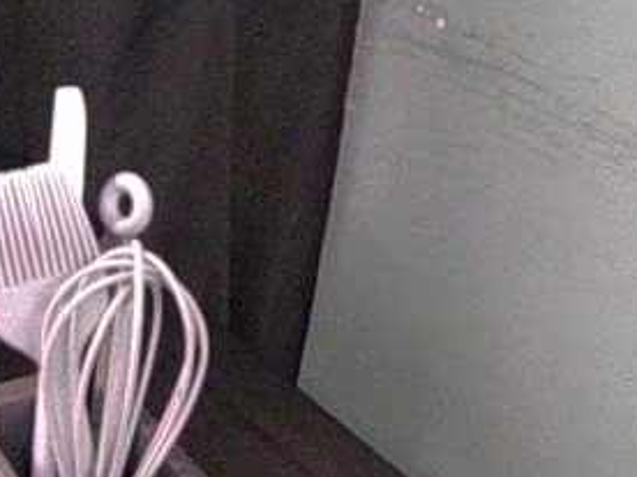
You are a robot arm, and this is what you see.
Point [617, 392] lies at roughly 768 mm from the camera.
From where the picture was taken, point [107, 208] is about 282 mm away.
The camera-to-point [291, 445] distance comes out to 552 mm.
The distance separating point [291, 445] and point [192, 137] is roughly 450 mm.
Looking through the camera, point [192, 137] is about 923 mm away.
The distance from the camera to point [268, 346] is 1028 mm.
